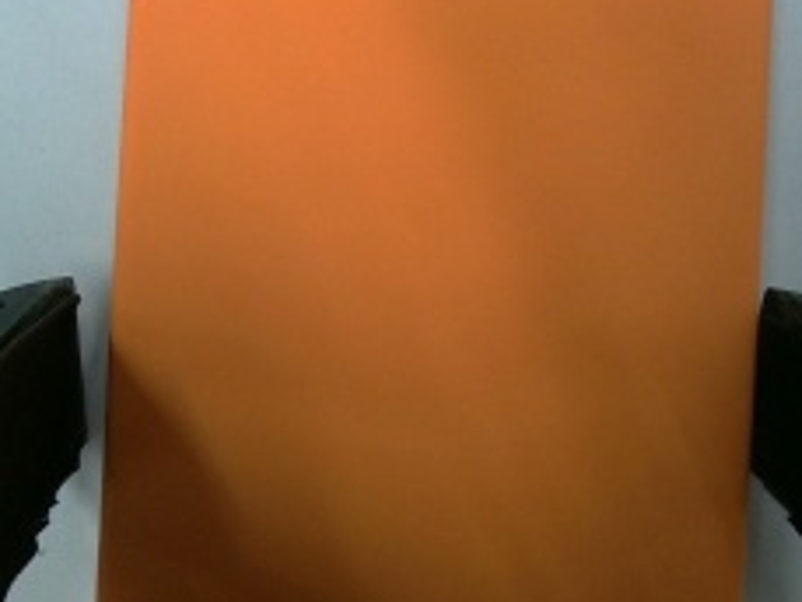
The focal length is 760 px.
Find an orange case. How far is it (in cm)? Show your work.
Location: (436, 267)
Endpoints: (120, 245), (757, 272)
Span in pixels = √((757 - 120)² + (272 - 245)²) = 638 px
True span ≈ 6.7 cm
Distance from the camera = focal length × true span / span in pixels = 760 × 6.7 / 638 = 8.0 cm
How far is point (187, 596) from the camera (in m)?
0.080
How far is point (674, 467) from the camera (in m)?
0.079
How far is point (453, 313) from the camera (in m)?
0.079
